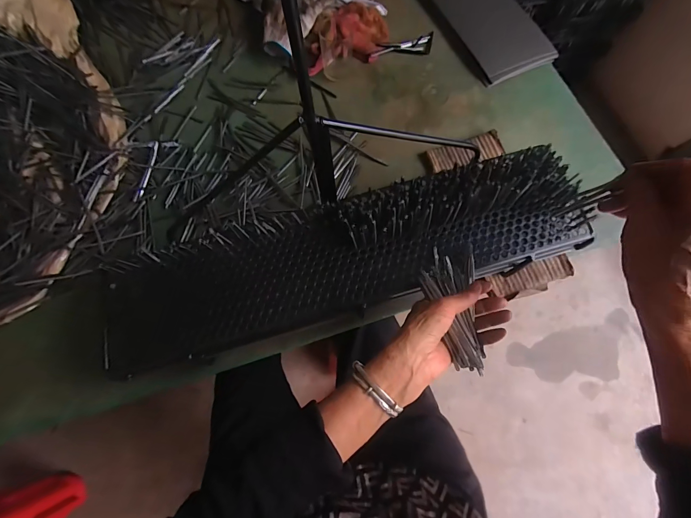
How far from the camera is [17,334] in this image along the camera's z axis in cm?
46.6

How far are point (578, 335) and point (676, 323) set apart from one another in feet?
2.984

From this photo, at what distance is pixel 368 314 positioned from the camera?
45.5cm

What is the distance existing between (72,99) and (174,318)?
0.442 m

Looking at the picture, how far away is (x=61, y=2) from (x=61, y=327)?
597 mm

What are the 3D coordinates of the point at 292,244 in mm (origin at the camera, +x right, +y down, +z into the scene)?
(-67, -18, 419)

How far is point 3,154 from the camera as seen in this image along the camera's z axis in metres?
0.517

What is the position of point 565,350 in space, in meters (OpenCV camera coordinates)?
(0.680, 0.285, 1.021)

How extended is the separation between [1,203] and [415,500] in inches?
28.79

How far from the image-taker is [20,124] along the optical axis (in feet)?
1.758

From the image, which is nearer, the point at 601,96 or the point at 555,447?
the point at 555,447

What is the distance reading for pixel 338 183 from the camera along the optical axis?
541 mm

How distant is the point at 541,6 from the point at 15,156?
1262 mm

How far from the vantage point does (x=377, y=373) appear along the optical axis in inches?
12.07

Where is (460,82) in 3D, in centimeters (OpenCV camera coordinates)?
(20.8, -31.7, 59.4)

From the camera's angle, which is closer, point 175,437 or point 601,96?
point 175,437

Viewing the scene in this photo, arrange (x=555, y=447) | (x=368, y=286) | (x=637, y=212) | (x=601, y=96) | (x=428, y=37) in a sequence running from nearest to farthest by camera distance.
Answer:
(x=637, y=212)
(x=368, y=286)
(x=428, y=37)
(x=555, y=447)
(x=601, y=96)

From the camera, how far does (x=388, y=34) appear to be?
61.9cm

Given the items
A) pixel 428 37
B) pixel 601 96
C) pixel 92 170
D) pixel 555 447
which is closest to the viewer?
pixel 92 170

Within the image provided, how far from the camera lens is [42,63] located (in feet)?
1.802

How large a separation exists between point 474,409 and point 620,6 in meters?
1.241

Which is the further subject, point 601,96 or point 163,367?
point 601,96

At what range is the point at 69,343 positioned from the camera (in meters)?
0.451
